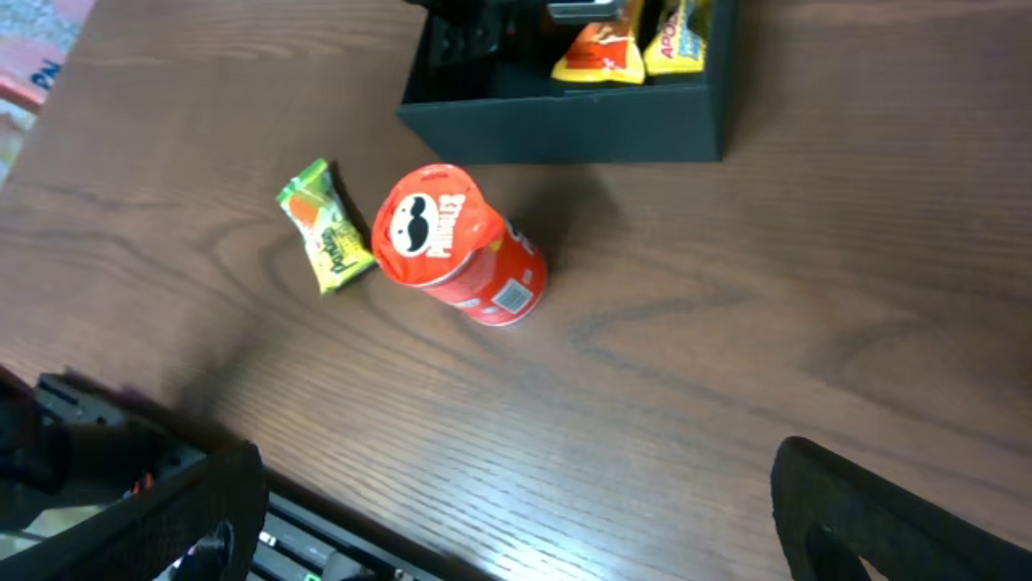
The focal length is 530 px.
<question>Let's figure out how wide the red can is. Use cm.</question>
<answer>5.5 centimetres</answer>
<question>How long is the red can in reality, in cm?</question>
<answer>11.5 centimetres</answer>
